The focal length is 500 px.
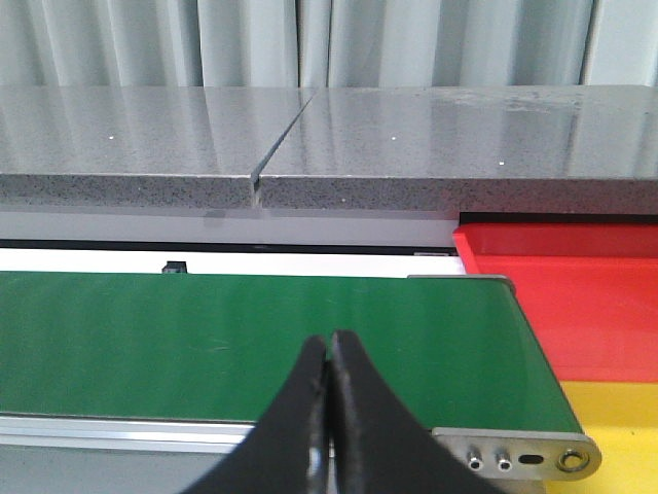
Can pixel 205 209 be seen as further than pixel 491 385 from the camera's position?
Yes

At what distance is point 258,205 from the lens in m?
0.556

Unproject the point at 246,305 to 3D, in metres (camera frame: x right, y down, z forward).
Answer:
(-0.056, 0.049, 0.359)

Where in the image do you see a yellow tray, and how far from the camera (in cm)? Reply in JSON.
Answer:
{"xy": [618, 436], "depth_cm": 33.5}

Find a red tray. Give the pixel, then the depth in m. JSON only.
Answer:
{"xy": [585, 298], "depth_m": 0.487}

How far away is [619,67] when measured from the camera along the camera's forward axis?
1055 millimetres

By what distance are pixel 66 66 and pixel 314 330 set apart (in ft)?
3.590

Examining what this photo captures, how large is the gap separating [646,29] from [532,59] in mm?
214

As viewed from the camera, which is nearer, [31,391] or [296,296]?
[31,391]

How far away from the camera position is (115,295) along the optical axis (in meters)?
0.373

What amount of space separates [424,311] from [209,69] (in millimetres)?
929

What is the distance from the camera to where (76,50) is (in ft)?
3.766

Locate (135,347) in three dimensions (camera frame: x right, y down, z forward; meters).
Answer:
(-0.119, 0.070, 0.319)

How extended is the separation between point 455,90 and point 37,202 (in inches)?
31.31

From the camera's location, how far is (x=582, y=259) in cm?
55.0

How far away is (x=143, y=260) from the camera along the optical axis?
57.4 cm

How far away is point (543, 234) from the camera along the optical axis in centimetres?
54.8

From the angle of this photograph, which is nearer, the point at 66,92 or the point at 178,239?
the point at 178,239

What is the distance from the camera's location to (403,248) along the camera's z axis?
58.5 centimetres
